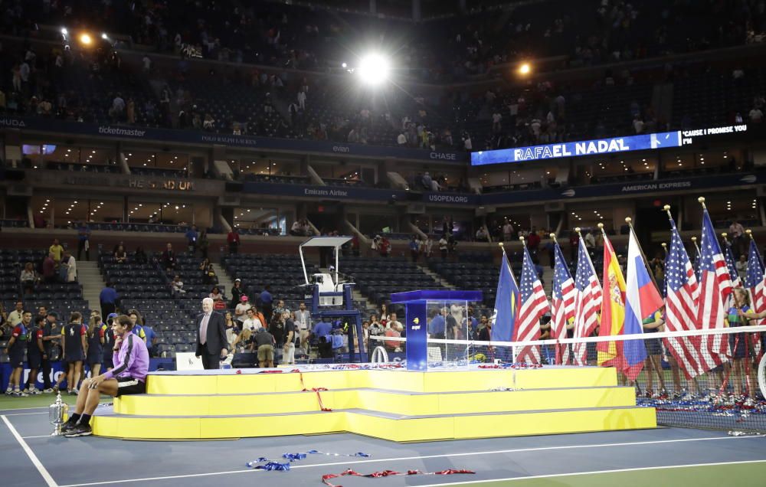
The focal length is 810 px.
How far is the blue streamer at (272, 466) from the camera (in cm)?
853.1
